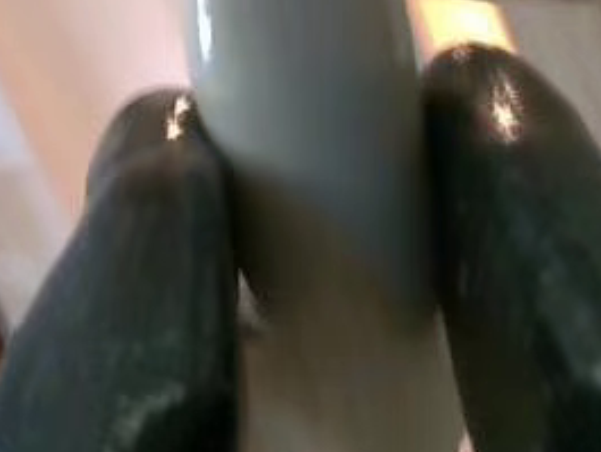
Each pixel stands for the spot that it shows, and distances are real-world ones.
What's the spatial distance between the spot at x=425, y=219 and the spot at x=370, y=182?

Roughly 0.7 centimetres.

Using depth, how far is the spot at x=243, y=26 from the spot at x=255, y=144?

Roughly 1.1 centimetres.

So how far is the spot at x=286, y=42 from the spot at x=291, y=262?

Roughly 2.1 centimetres.

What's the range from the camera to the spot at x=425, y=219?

Roughly 8.5 centimetres.

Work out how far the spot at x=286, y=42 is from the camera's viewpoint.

Roughly 7.4 centimetres.

